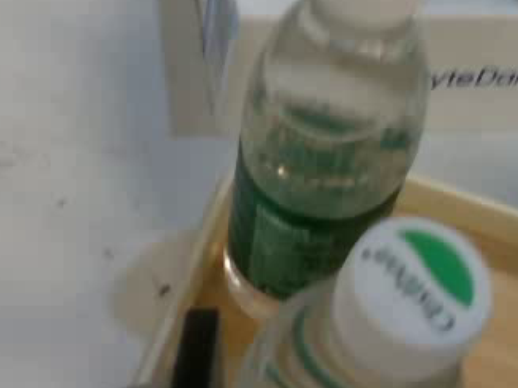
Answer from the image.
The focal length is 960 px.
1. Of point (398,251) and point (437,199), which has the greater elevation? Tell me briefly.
Point (398,251) is higher.
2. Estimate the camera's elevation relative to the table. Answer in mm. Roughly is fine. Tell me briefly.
It's 363mm up.
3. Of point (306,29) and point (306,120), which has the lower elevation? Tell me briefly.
It's point (306,120).
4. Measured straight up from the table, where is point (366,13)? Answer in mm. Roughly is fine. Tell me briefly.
Its height is 182mm.
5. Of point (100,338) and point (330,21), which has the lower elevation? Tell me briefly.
Point (100,338) is lower.
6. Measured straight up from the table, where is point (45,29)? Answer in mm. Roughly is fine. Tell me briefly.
It's 0mm up.
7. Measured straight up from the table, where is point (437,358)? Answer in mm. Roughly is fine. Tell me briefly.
Its height is 185mm.
